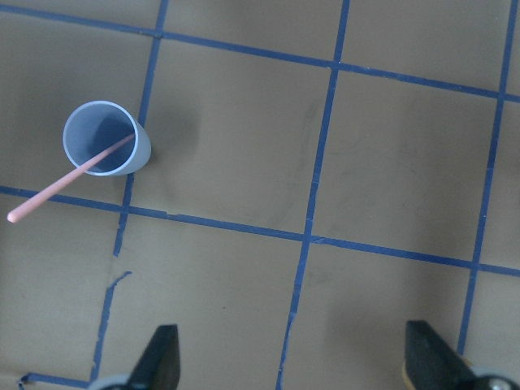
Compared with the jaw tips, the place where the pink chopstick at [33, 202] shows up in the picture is higher.
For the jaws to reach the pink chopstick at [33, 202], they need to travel 20 centimeters left, 4 centimeters up and 15 centimeters forward.
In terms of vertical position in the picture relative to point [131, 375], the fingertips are further up.
